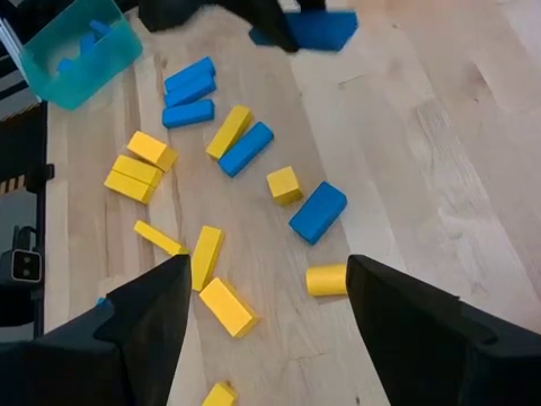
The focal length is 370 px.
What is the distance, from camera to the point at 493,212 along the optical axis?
36.7 cm

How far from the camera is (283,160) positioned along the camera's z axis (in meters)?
0.446

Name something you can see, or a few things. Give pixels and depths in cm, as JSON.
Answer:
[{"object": "scattered blocks", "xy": [244, 146], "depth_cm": 45.2}]

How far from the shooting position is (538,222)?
1.164 ft

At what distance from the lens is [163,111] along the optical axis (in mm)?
507

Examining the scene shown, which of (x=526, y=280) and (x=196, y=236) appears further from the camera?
(x=196, y=236)

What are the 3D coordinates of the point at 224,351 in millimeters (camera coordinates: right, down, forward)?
(-51, 162, 393)

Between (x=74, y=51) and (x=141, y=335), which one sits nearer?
(x=141, y=335)

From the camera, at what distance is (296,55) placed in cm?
49.0

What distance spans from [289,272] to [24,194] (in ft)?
5.850

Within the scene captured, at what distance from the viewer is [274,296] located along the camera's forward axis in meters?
0.398

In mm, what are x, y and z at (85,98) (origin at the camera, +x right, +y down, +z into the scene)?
(-310, -174, 582)

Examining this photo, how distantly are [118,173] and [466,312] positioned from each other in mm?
497

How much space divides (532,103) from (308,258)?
276mm

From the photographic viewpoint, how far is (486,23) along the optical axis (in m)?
0.431

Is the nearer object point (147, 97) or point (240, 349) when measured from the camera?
point (240, 349)

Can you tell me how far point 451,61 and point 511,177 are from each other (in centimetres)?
14.8

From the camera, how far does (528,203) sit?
0.362 meters
